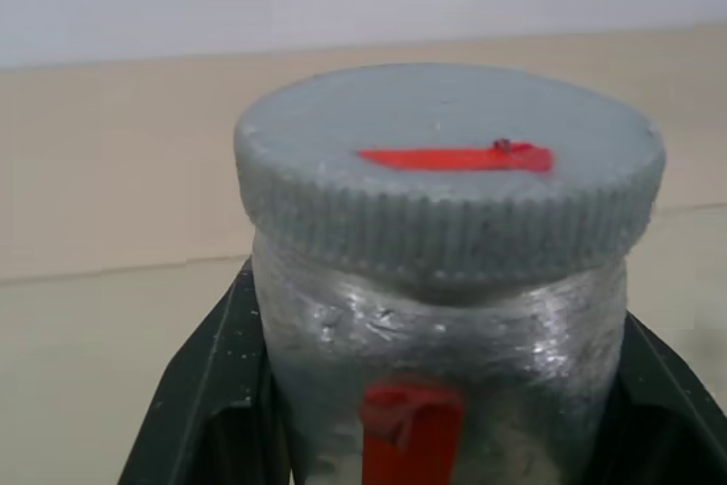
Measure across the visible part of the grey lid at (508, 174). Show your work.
Actual span ≈ 4.6 cm
Opposite edges: (238, 174), (661, 174)
Apparent span = 661 − 238 = 423 px
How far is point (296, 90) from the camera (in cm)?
7.0
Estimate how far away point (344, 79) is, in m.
0.07
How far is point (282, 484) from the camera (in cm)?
6.8
